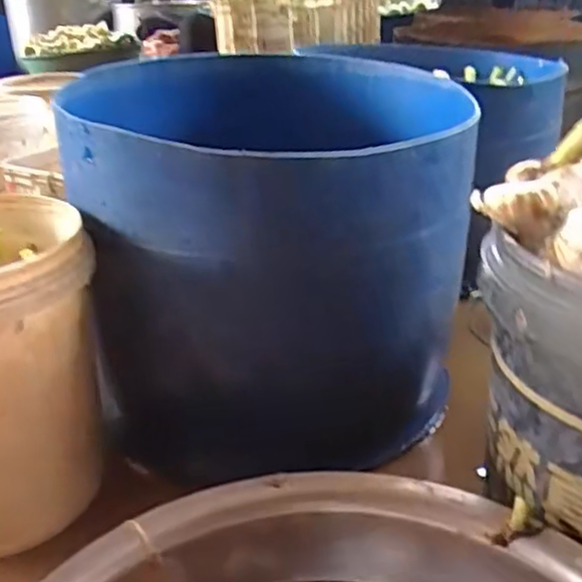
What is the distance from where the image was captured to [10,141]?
57.40 inches

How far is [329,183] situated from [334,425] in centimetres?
35.6

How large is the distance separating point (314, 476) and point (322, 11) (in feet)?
4.618

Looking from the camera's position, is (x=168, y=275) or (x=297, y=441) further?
(x=297, y=441)

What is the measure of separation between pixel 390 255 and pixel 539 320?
289 mm

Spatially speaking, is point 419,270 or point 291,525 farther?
point 419,270

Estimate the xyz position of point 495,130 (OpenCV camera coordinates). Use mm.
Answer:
(403, -317, 1343)

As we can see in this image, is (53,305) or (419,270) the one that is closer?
(53,305)

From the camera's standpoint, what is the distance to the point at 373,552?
68.3cm

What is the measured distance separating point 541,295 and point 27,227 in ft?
2.214

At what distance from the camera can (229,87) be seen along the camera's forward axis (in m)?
1.266

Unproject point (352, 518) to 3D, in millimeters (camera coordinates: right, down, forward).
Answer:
(59, 219, 674)

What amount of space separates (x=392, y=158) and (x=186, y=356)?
14.95 inches

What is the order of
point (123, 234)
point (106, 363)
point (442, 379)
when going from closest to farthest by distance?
point (123, 234)
point (106, 363)
point (442, 379)

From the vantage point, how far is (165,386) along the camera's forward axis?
943 mm

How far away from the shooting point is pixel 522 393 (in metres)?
0.631

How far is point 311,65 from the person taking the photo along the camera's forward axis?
4.106 ft

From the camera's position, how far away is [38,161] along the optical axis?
1425 mm

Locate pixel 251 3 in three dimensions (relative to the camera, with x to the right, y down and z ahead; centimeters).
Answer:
(-10.5, -76.5, 176.2)

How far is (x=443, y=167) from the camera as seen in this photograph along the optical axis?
0.849 metres

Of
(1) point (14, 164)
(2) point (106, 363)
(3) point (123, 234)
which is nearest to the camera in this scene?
(3) point (123, 234)

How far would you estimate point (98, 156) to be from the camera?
82.5 cm

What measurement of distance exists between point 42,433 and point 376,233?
45.7cm
